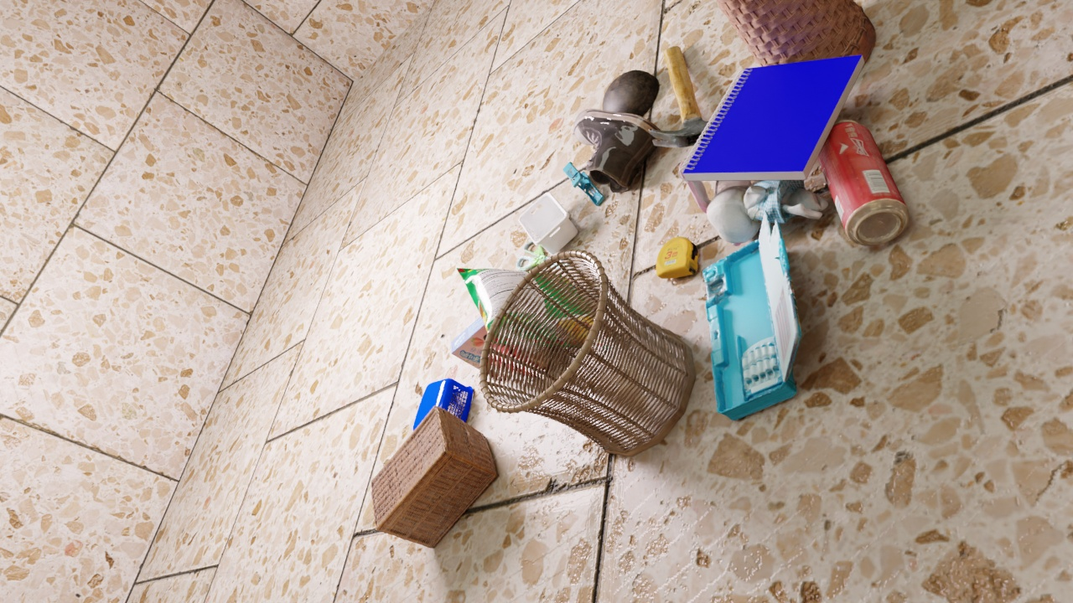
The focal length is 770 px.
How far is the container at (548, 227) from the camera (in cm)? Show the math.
Edge pixels: (530, 206), (566, 244)
Actual span ≈ 9.7 cm
Span in pixels = √((566 - 530)² + (244 - 206)²) = 52 px
Depth = focal length × actual span / span in pixels = 770 × 9.7 / 52 = 143.6 cm
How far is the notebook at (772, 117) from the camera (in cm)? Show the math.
Edge pixels: (685, 177), (862, 57)
Actual span ≈ 27.4 cm
Span in pixels = √((862 - 685)² + (177 - 57)²) = 214 px
Depth = focal length × actual span / span in pixels = 770 × 27.4 / 214 = 98.6 cm
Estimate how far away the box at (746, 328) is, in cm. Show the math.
Edge pixels: (745, 246), (763, 409)
Actual span ≈ 19.5 cm
Span in pixels = √((763 - 745)² + (409 - 246)²) = 164 px
Depth = focal length × actual span / span in pixels = 770 × 19.5 / 164 = 91.6 cm
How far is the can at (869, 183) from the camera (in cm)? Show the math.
Edge pixels: (833, 125), (890, 242)
Actual span ≈ 15.1 cm
Span in pixels = √((890 - 833)² + (242 - 125)²) = 130 px
Depth = focal length × actual span / span in pixels = 770 × 15.1 / 130 = 89.4 cm
